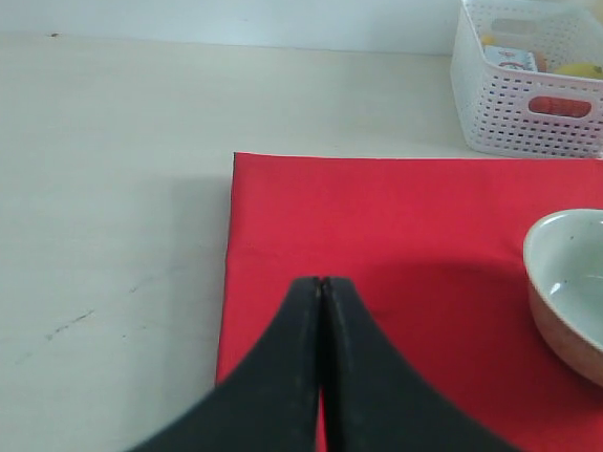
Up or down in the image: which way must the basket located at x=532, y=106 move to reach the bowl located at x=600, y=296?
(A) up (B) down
B
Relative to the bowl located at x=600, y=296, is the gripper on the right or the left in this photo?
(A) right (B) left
B
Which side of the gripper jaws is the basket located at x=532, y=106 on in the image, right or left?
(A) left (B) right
B
